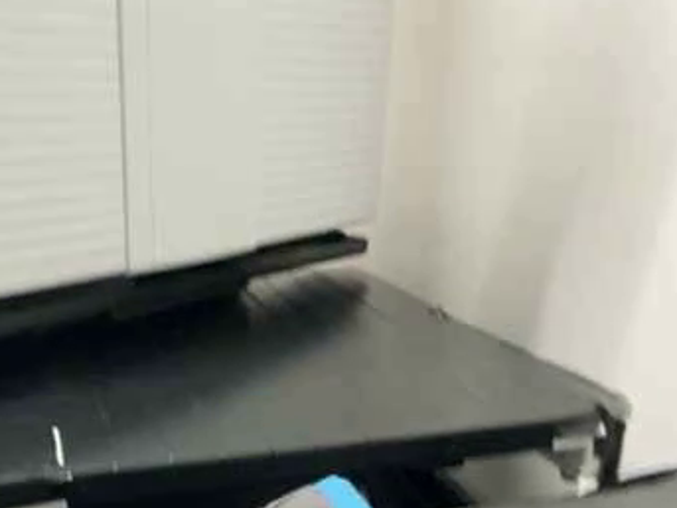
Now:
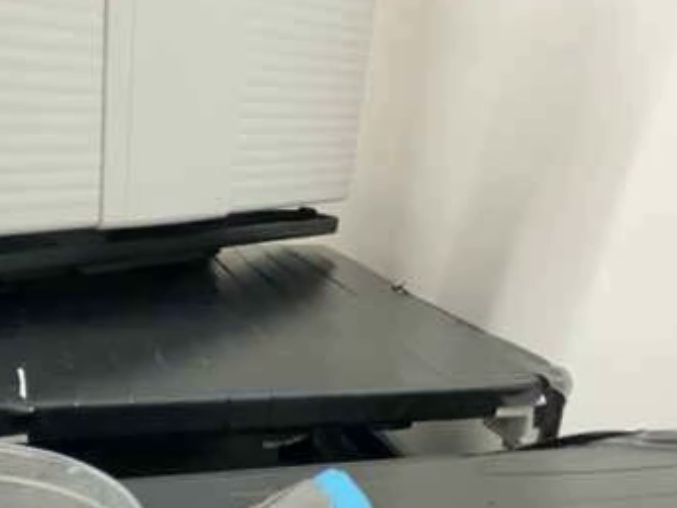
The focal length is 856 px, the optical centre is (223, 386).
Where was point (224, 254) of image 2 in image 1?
[254, 285]
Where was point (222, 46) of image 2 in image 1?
[241, 80]
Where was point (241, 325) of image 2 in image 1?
[278, 364]
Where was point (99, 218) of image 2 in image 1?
[127, 264]
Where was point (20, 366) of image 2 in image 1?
[55, 428]
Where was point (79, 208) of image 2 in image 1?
[107, 255]
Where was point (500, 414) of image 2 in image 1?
[557, 446]
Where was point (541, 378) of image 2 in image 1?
[597, 405]
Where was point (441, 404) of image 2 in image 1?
[494, 441]
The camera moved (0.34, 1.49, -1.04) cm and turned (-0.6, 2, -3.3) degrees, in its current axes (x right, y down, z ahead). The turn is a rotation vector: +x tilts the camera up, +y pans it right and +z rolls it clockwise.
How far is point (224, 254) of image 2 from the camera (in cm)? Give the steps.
Match in image 1: (254, 285)
Lens distortion: small
Without the rotation = (254, 285) rotated by (0.6, -2, 3.3) degrees = (230, 277)
Shift in y = 277 − 254 = 23 px
Pixels from centre = 277 − 386 = -109 px
Depth = (focal length × move down − pixels from centre × move ahead) ÷ shift = (856 × 1.49 − (-109) × (-1.04)) ÷ 23 = (1275.44 − 113.36) ÷ 23 = 1162.08 ÷ 23 = 50.5 cm
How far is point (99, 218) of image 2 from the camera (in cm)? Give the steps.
Match in image 1: (127, 264)
Lens distortion: small
Without the rotation = (127, 264) rotated by (0.6, -2, 3.3) degrees = (104, 248)
Shift in y = 248 − 218 = 30 px
Pixels from centre = 248 − 386 = -138 px
Depth = (focal length × move down − pixels from centre × move ahead) ÷ shift = (856 × 1.49 − (-138) × (-1.04)) ÷ 30 = (1275.44 − 143.52) ÷ 30 = 1131.92 ÷ 30 = 37.7 cm
